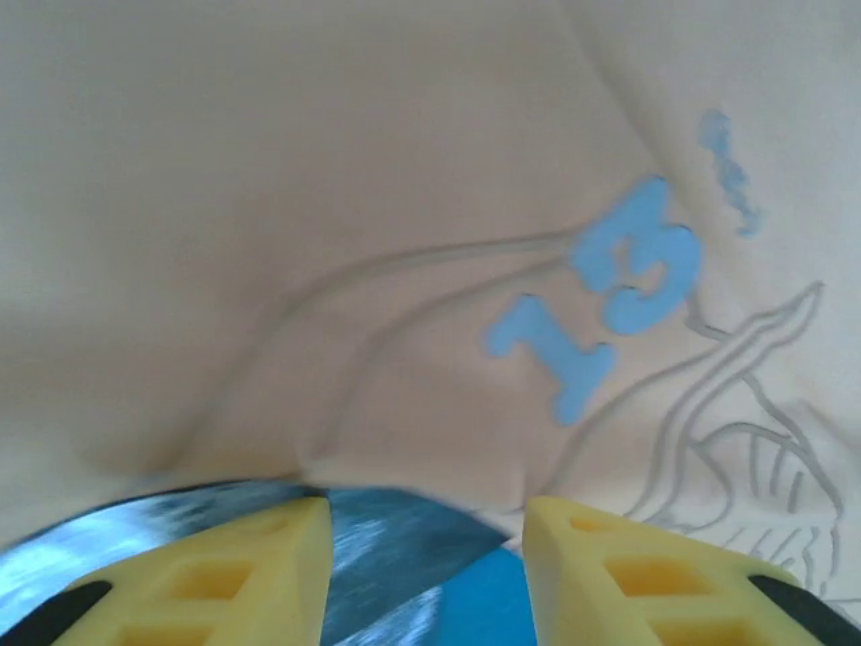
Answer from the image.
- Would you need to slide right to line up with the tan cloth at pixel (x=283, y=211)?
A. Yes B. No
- B.
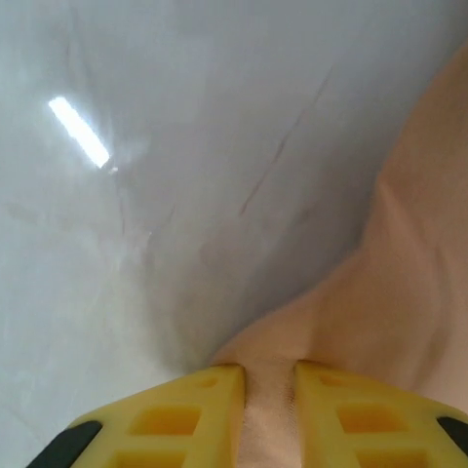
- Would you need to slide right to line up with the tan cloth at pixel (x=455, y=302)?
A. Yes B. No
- A.
